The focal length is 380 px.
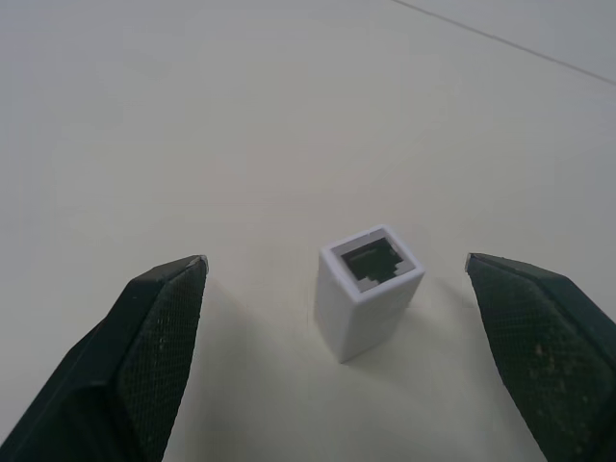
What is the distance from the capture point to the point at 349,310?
0.294ft

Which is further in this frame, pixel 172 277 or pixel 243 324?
pixel 243 324

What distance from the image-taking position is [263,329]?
115 millimetres

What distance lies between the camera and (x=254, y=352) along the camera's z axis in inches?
4.34

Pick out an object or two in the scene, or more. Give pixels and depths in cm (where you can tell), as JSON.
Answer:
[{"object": "table", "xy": [193, 115]}, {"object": "white coupler", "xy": [369, 303], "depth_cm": 9.0}]

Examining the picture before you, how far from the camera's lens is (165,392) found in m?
0.069

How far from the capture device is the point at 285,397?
0.103 m

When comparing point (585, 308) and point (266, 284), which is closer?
point (585, 308)

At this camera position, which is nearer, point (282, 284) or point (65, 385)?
point (65, 385)

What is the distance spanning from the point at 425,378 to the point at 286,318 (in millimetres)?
44

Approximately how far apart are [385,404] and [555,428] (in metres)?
0.046

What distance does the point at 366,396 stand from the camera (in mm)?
105

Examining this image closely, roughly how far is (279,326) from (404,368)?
39 millimetres

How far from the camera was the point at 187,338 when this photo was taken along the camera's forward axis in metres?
0.084

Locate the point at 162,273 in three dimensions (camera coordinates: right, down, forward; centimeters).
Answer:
(-3.1, 0.9, 8.0)

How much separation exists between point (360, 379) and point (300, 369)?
0.017m

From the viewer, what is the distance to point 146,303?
0.222ft

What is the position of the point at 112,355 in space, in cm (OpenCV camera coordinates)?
(-3.0, 1.9, 5.8)
